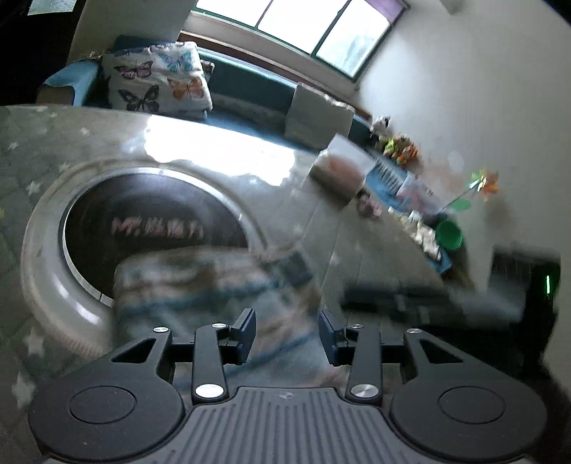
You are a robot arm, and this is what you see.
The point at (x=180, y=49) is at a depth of 113.3 cm.
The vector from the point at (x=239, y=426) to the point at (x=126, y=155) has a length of 42.1 cm.
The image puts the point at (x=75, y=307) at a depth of 17.1 cm.
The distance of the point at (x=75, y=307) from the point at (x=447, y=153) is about 233.0 cm.
